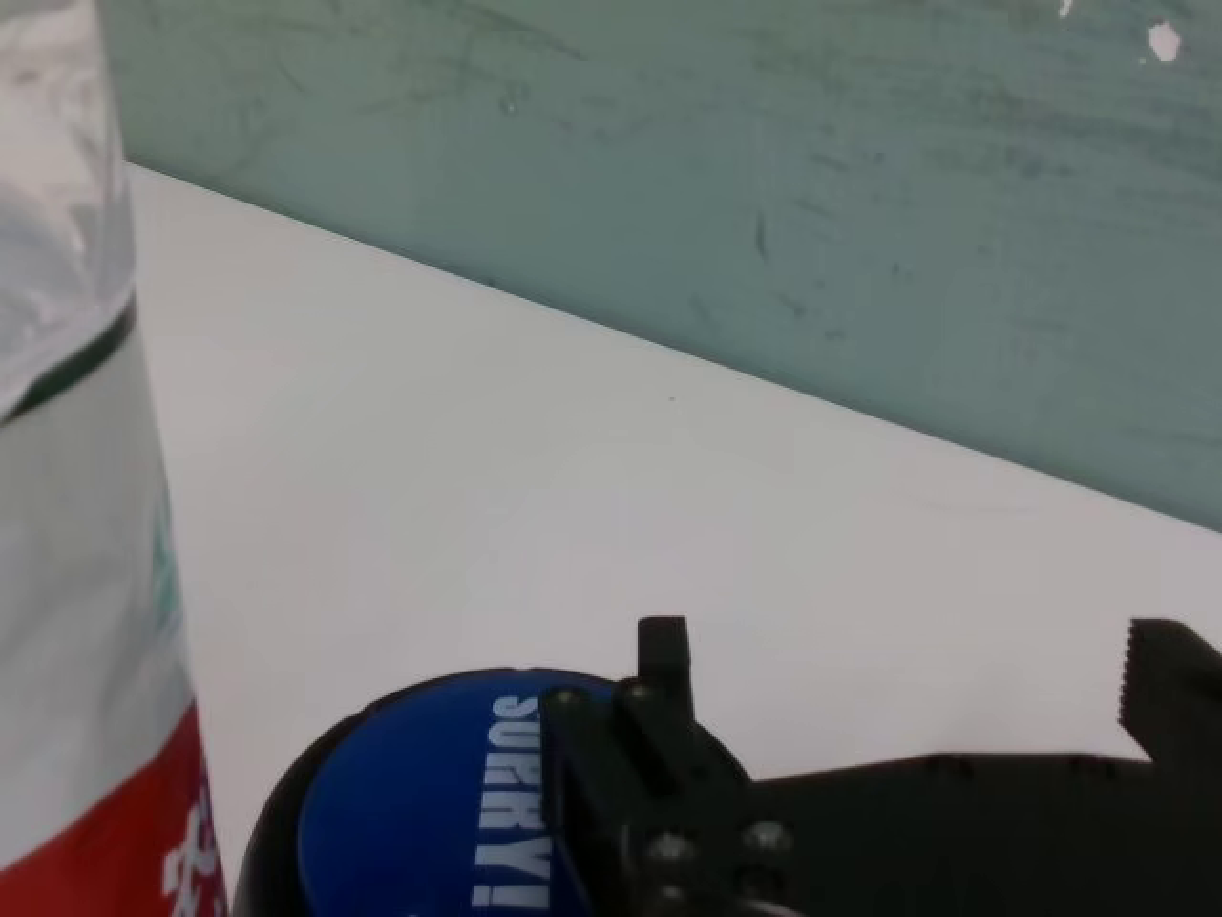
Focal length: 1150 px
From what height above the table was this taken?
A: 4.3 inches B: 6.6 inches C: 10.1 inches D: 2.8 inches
B
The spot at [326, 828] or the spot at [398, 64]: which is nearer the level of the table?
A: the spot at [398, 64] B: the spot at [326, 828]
B
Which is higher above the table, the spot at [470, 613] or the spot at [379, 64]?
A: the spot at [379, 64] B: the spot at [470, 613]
A
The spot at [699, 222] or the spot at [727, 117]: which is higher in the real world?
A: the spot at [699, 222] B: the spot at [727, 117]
B
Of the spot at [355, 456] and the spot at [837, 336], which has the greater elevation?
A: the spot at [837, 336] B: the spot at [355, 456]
A
